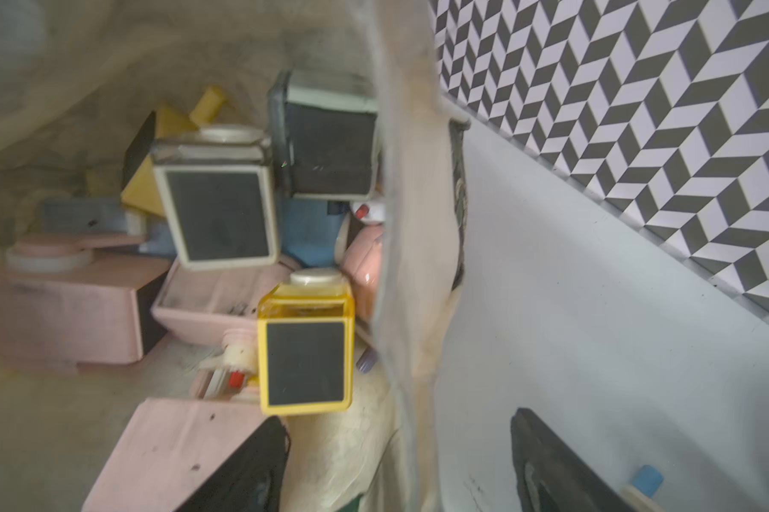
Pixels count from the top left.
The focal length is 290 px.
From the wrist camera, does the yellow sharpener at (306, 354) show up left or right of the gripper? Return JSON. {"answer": "left"}
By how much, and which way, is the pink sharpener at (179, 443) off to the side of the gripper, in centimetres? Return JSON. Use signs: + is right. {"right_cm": -9.8}
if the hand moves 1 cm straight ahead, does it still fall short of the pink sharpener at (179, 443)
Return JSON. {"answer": true}
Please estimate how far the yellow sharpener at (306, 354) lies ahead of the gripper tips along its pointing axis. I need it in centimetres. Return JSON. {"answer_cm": 4.5}
